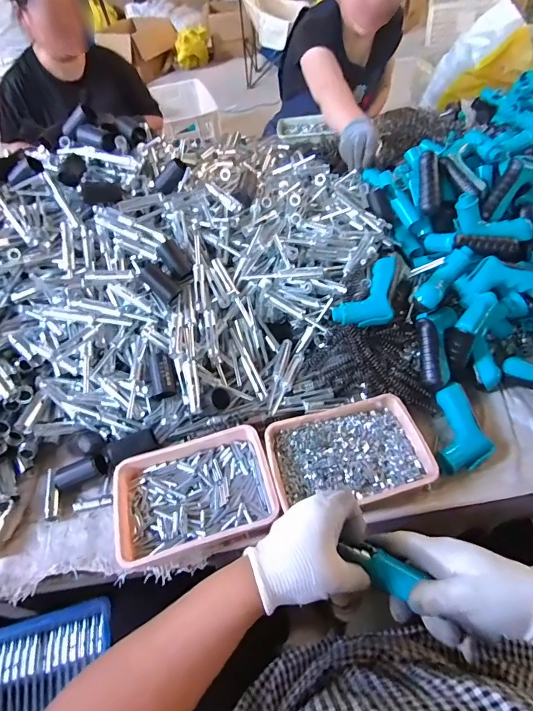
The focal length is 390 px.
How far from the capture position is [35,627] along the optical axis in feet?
2.04

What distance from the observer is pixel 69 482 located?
0.55 metres

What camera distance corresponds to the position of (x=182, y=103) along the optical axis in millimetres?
2329

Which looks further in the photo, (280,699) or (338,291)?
(338,291)

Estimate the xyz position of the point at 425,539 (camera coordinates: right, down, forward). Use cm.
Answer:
(15.2, 17.7, 37.7)

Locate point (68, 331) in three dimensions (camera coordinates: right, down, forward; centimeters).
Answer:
(-31.8, -3.8, 63.0)

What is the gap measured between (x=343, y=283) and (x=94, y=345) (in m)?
0.40

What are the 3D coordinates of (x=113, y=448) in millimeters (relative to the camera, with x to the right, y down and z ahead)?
(-210, 127, 537)

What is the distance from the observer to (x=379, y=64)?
4.180 ft

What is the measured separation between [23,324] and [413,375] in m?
0.64

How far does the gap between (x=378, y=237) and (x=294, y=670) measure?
66.3cm

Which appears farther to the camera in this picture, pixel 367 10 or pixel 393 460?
pixel 367 10

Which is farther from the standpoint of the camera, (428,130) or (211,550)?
(428,130)

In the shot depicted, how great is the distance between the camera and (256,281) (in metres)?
0.65

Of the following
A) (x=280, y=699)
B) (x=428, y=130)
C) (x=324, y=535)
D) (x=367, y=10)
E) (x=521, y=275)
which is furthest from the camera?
(x=367, y=10)

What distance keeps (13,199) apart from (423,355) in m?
0.73

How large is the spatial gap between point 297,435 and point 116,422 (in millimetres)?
269

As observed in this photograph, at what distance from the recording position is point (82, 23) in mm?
1262

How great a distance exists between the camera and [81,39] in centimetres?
125.9

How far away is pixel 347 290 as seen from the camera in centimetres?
63.7

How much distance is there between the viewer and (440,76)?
5.673ft

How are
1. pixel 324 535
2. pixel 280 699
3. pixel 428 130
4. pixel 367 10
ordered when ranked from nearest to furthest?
pixel 324 535 → pixel 280 699 → pixel 428 130 → pixel 367 10

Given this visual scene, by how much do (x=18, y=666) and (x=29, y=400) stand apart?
41.8 centimetres
